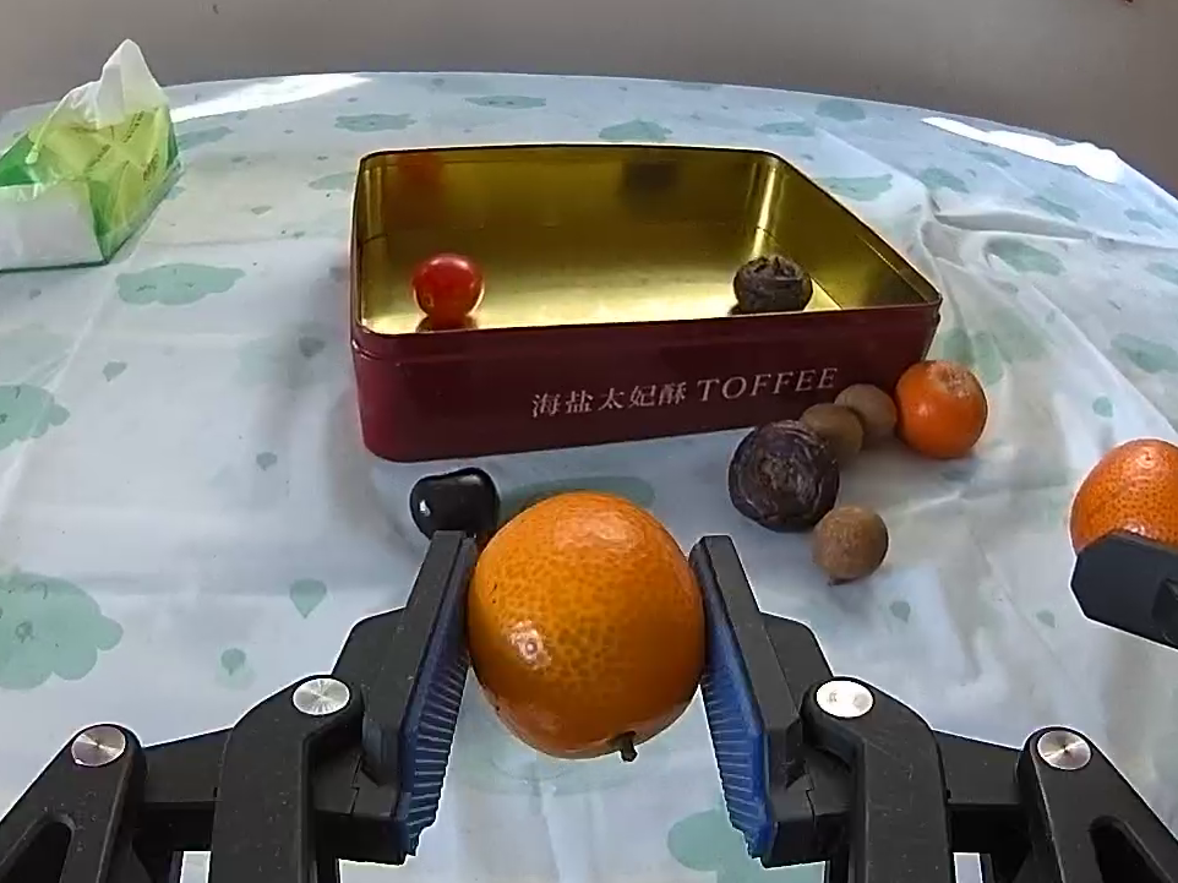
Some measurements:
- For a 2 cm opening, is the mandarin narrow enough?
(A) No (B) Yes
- A
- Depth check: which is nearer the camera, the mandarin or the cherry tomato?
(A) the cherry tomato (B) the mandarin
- B
